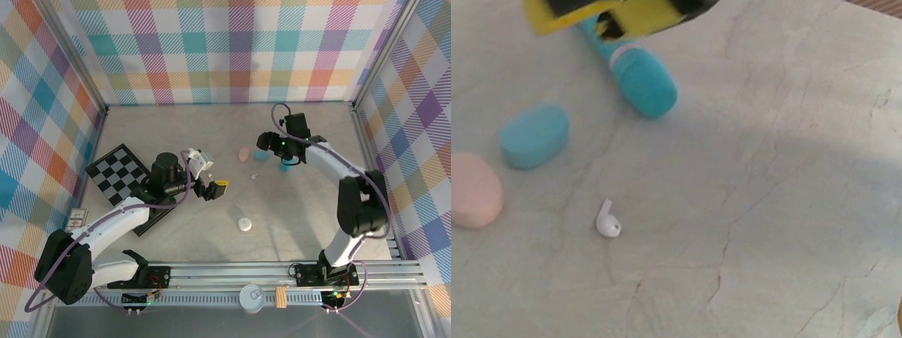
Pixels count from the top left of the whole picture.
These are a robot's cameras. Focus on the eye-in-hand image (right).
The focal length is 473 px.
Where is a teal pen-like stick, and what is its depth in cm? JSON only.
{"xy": [636, 73], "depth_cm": 41.1}
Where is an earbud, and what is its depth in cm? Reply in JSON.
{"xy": [607, 219], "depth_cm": 33.2}
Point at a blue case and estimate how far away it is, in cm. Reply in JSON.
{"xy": [534, 136], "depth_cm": 36.7}
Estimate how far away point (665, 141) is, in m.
0.406
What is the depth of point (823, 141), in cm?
42.2
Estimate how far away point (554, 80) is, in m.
0.454
